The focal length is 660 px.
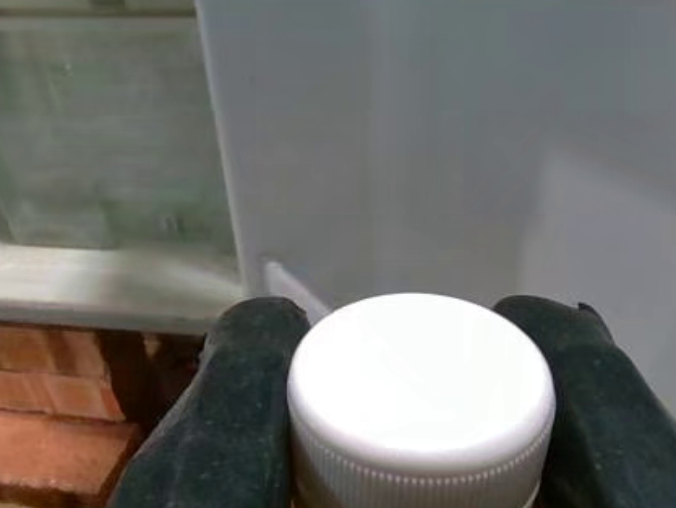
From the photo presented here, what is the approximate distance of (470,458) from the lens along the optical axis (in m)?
0.06

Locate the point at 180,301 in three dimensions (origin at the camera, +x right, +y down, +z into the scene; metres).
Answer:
(-0.143, 0.043, 0.595)

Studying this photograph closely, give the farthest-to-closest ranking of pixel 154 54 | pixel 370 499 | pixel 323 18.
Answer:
pixel 154 54 > pixel 323 18 > pixel 370 499

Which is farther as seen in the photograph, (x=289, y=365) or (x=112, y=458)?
(x=112, y=458)

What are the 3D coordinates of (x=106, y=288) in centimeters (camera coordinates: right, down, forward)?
(-21.8, 3.2, 61.9)

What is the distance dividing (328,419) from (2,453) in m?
0.76

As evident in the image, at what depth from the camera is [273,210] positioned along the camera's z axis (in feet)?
1.11

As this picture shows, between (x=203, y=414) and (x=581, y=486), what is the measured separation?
0.124 ft

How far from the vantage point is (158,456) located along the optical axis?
2.42 inches

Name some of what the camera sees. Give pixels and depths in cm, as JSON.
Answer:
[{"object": "white cap", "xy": [419, 390], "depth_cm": 6.6}]

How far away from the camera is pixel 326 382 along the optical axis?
6.7 centimetres

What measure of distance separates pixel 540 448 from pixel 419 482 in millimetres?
13

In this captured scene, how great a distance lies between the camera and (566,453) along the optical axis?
65mm

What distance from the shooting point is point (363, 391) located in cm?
6.6

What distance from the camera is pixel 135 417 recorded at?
28.62 inches

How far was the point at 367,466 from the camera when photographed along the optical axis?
6.0 cm

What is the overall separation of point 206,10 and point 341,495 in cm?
26.5

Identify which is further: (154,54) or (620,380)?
(154,54)
